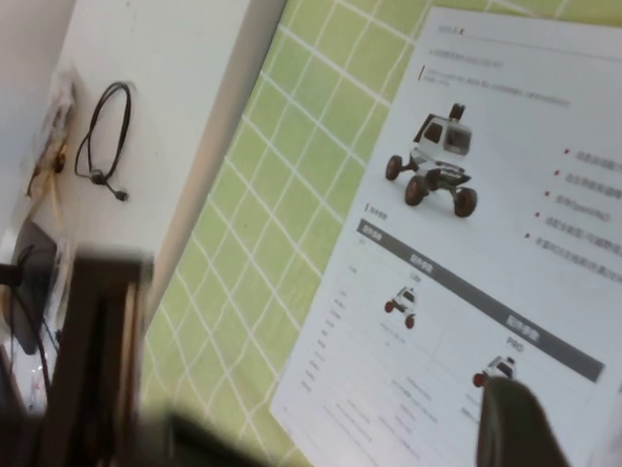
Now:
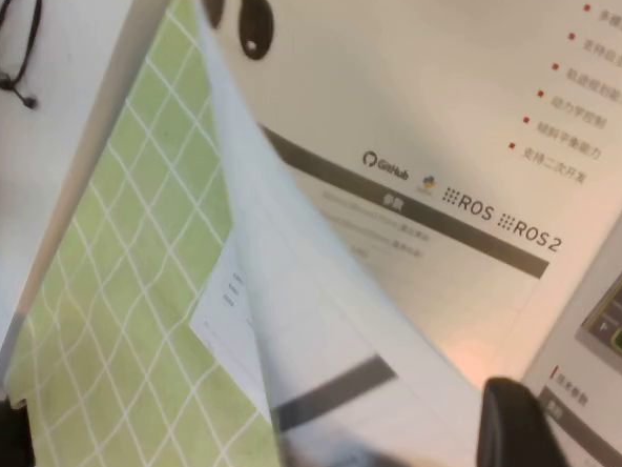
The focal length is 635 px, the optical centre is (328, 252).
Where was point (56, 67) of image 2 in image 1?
[144, 165]
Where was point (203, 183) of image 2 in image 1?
[279, 271]
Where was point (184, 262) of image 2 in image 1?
[263, 346]
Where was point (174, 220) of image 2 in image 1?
[254, 306]
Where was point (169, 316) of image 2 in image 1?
[251, 398]
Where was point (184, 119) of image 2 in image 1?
[261, 212]
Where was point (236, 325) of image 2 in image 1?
[315, 408]
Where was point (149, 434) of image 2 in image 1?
out of view
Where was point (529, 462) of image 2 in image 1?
on the gripper
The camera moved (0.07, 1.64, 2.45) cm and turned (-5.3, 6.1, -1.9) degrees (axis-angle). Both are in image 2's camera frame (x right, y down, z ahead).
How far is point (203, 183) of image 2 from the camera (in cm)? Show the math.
Same point in image 1: (279, 271)
Lens distortion: small
Without the rotation = (279, 271) rotated by (5.3, -6.1, 1.9) degrees = (210, 209)
Parallax in y = 209 - 183 = 26 px
Pixels from centre = 209 - 252 = -43 px
Depth = (focal length × move down - pixels from centre × move ahead) / parallax = (635 × 1.64 - (-43) × 2.45) / 26 = (1041.4 - (-105.35)) / 26 = 1146.75 / 26 = 44.1 cm
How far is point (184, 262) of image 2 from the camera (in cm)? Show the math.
Same point in image 1: (263, 346)
Lens distortion: small
Without the rotation = (263, 346) rotated by (5.3, -6.1, 1.9) degrees = (192, 284)
Parallax in y = 284 - 262 = 22 px
Pixels from centre = 284 - 252 = 32 px
Depth = (focal length × move down - pixels from centre × move ahead) / parallax = (635 × 1.64 - 32 × 2.45) / 22 = (1041.4 - 78.4) / 22 = 963 / 22 = 43.8 cm
